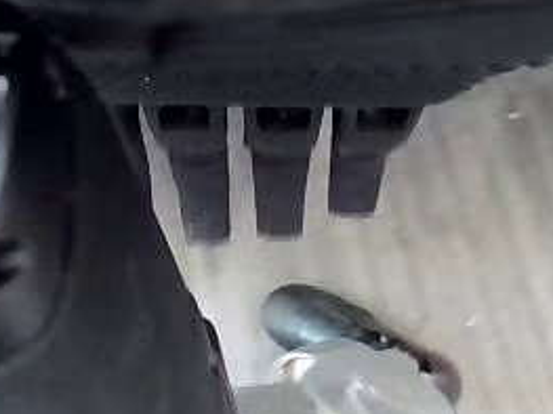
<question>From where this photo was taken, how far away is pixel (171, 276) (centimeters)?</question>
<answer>8 centimeters</answer>
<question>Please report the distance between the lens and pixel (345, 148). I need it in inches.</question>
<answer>6 inches</answer>
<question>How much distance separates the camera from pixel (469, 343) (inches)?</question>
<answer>25 inches</answer>
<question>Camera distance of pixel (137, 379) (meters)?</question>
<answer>0.08 meters</answer>
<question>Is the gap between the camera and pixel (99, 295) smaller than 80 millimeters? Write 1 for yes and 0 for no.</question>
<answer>1</answer>
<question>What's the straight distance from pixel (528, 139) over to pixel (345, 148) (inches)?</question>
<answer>22 inches</answer>
